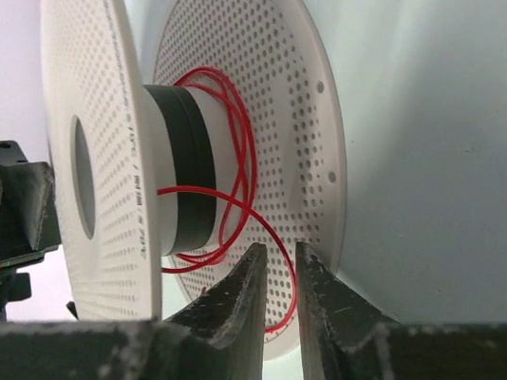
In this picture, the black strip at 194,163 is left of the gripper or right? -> Hmm, left.
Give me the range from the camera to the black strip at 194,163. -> About 18.6 centimeters from the camera.
